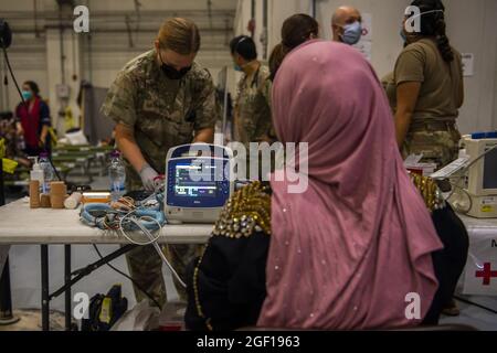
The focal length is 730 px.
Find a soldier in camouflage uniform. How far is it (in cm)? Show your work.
Pixel: (157, 127)
Endpoints: (141, 299), (170, 19)
Span in the image = sqrt((170 - 141)^2 + (299 - 19)^2) = 281 px
Actual span ≈ 138.3 cm
Depth = focal length * actual span / span in the image = 730 * 138.3 / 281 = 359.3 cm
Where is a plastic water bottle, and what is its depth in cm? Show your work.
Pixel: (116, 177)
Endpoints: (116, 151), (117, 199)
Span in the image = sqrt((117 - 116)^2 + (199 - 151)^2) = 48 px
Actual span ≈ 22.5 cm
Depth = focal length * actual span / span in the image = 730 * 22.5 / 48 = 342.2 cm
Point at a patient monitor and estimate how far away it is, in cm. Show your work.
Pixel: (197, 182)
Endpoints: (183, 222), (211, 145)
Span in the image = sqrt((211 - 183)^2 + (222 - 145)^2) = 82 px
Actual span ≈ 32.6 cm
Depth = focal length * actual span / span in the image = 730 * 32.6 / 82 = 290.2 cm
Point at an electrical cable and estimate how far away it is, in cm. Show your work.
Pixel: (129, 278)
Endpoints: (93, 246), (161, 308)
Span in the image = sqrt((161 - 93)^2 + (308 - 246)^2) = 92 px
Actual span ≈ 46.2 cm
Depth = focal length * actual span / span in the image = 730 * 46.2 / 92 = 366.6 cm
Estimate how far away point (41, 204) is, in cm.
323.0
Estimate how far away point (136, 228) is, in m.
2.863
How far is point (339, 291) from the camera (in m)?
2.202
